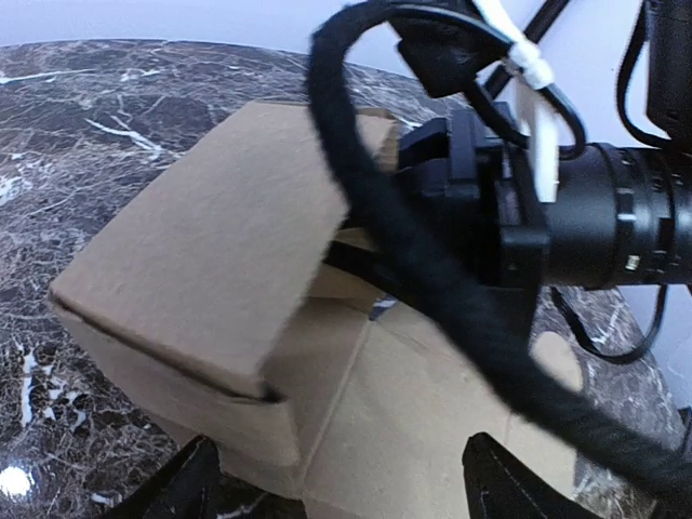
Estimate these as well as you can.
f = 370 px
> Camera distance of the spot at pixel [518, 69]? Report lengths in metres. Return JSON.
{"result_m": 0.080}
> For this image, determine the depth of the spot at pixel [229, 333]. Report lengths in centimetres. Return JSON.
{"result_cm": 6.2}
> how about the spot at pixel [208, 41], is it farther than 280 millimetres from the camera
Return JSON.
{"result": true}
